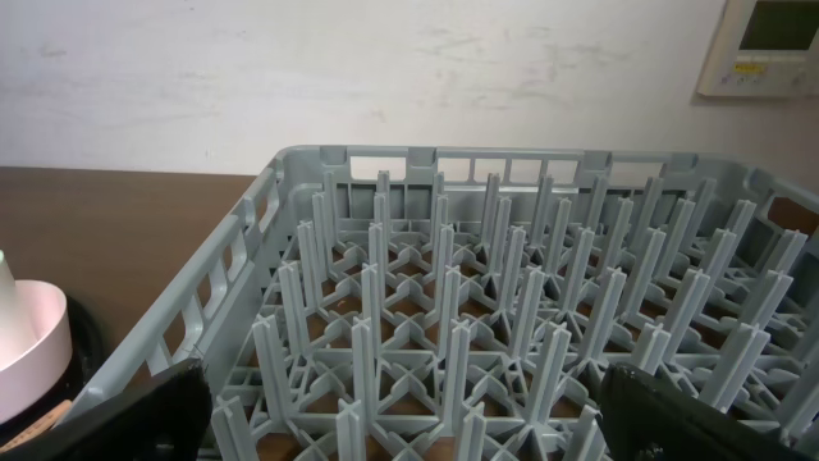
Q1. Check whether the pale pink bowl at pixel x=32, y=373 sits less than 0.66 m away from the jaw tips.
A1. Yes

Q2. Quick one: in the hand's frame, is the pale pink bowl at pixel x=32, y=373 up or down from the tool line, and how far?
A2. Down 0.125 m

